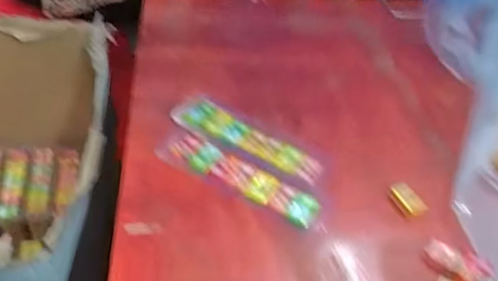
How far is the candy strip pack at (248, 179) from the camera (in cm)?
34.3
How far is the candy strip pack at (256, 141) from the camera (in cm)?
37.4
